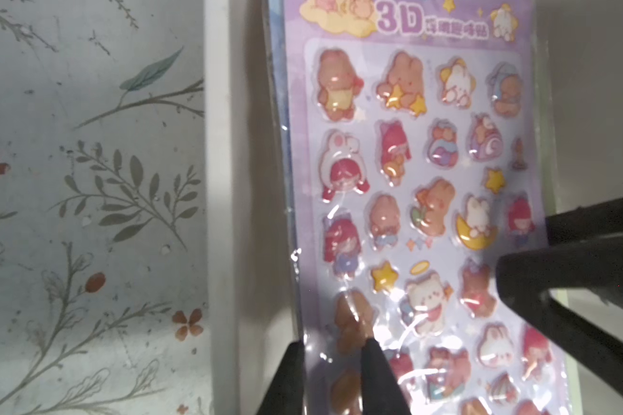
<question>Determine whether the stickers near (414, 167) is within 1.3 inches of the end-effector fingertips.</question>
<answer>no</answer>
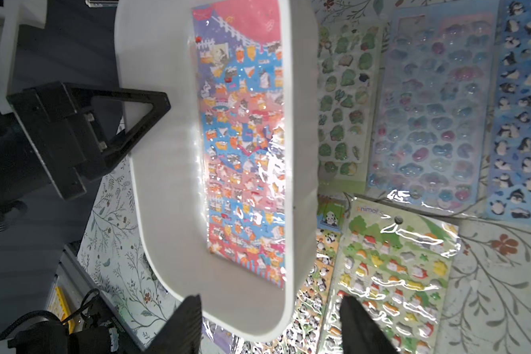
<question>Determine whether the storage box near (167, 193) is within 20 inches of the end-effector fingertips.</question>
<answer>yes</answer>
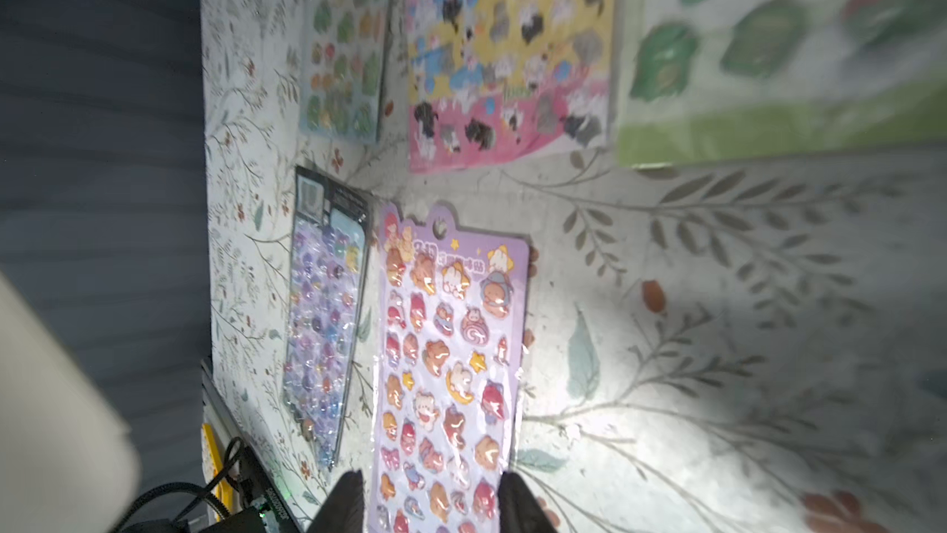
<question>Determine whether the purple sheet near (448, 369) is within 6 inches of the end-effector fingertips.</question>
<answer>yes</answer>
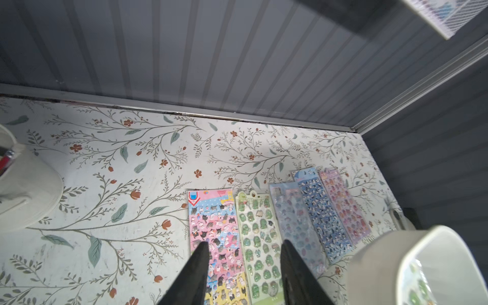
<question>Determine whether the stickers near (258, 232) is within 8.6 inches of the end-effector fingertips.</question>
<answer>no</answer>
